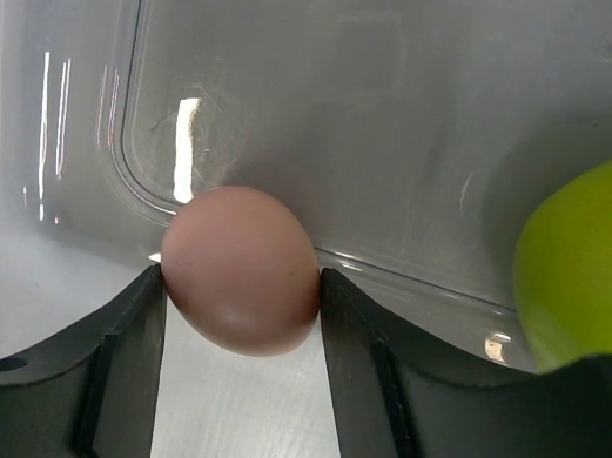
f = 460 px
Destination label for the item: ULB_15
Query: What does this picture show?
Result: A pair of dark gripper fingers is holding a pinkish-brown, egg-like object above a clear plastic container, with a rounded green object at the right.
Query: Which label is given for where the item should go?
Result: ULB_15
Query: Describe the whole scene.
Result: Two dark gripper fingers reach in from the bottom and hold a smooth, pinkish-brown, egg-shaped object between their tips. Behind it is a clear or greyish plastic container with rounded corners and shiny reflections. Part of a rounded yellow-green object shows at the right edge.
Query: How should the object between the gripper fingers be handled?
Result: Hold it gently and steadily, since it looks like an egg and could crack if squeezed.
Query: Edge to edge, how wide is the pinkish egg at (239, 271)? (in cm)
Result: 4.7
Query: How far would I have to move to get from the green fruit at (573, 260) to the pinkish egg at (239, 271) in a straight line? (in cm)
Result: 8.3
